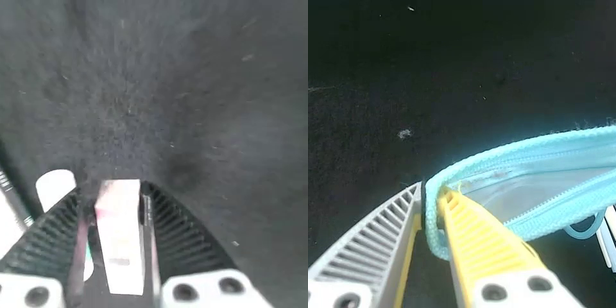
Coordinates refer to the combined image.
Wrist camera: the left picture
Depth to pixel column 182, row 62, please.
approximately 13.8 cm
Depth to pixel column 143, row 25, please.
approximately 12.9 cm
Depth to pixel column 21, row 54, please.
approximately 13.6 cm
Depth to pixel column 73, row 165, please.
approximately 17.0 cm
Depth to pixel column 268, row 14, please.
approximately 12.7 cm
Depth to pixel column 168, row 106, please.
approximately 15.0 cm
